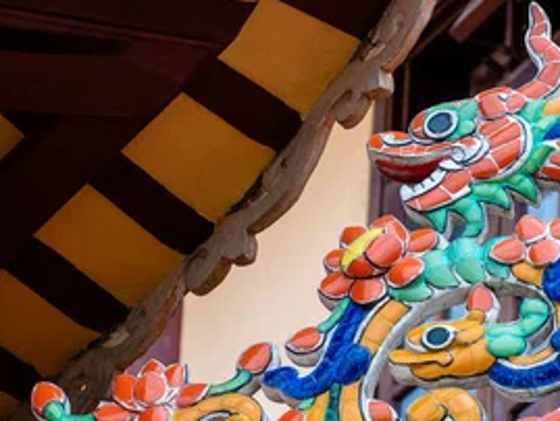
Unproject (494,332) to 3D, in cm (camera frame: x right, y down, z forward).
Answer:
(41, 23, 653)

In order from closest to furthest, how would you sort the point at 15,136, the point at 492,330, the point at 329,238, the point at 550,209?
the point at 492,330 → the point at 15,136 → the point at 550,209 → the point at 329,238

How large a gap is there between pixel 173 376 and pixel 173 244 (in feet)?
5.46

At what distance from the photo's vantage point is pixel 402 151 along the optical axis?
22.9ft

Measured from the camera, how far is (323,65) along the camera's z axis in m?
7.78

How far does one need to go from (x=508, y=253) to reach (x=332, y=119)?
122 cm

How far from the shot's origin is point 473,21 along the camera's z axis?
12.0 metres

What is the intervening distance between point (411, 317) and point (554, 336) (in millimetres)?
288

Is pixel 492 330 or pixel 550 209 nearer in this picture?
pixel 492 330

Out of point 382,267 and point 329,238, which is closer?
point 382,267

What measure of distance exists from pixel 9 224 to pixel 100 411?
139cm

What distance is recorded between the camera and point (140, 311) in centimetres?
835

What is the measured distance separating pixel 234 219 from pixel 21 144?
62 centimetres

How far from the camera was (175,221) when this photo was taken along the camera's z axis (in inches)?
322

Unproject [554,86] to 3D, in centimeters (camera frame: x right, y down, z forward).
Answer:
(57, -26, 708)

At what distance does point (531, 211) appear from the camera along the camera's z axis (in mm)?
10693

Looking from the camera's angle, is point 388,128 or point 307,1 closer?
point 307,1

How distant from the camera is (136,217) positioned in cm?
815

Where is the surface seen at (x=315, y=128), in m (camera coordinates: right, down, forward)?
(0.08, -0.19, 7.87)

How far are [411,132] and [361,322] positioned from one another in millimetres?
563

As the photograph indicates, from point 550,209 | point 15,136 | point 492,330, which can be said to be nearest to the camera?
point 492,330

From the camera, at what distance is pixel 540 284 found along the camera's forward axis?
6.62 meters

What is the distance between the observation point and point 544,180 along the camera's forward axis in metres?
6.91
